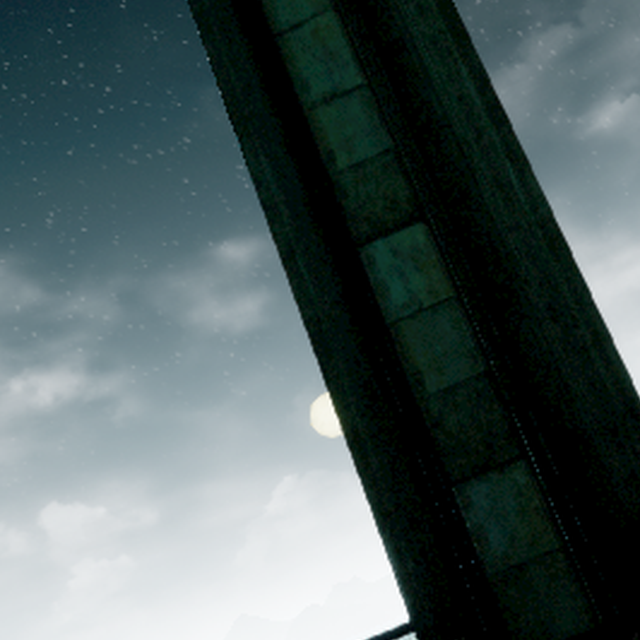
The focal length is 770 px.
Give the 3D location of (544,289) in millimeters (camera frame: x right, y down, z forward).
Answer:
(1119, -140, 3595)

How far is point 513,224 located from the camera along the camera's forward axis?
3.73 m

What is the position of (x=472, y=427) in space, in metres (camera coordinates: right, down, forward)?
(0.69, 0.47, 3.25)

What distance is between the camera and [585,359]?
3.46 m

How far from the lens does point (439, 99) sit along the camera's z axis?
3.96 metres

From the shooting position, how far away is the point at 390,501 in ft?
11.7

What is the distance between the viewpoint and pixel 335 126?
12.6 ft

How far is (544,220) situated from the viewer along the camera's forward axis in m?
3.73

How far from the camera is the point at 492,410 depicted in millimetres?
3242

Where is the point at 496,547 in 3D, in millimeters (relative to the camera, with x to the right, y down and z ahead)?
(765, 956, 3091)

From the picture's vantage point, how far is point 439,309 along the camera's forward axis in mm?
3435

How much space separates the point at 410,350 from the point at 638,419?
1108mm

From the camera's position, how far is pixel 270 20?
411 cm
